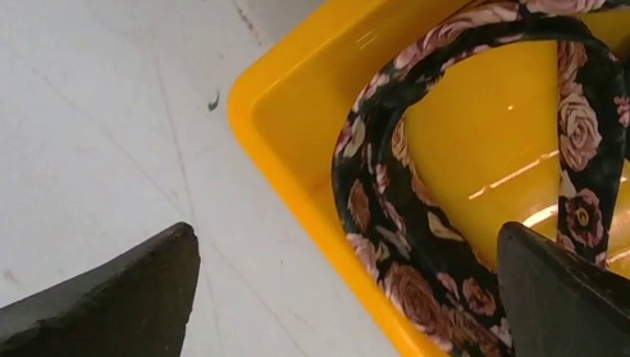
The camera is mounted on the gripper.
### depth from camera for pixel (546, 166)
Answer in centimeters. Digits only.
22.3

### depth from camera for pixel (520, 129)
Answer in centimeters. Digits only.
22.1

### depth from camera for pixel (541, 289)
Answer in centimeters. Digits only.
11.4

### depth from camera for pixel (300, 262)
Answer in centimeters. Digits only.
29.9

